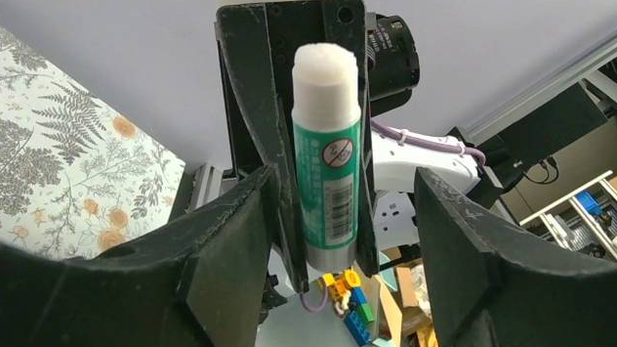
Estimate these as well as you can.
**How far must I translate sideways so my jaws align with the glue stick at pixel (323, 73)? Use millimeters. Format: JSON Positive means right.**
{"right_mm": -5}

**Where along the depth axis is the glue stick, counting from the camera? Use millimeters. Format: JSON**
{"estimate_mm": 105}

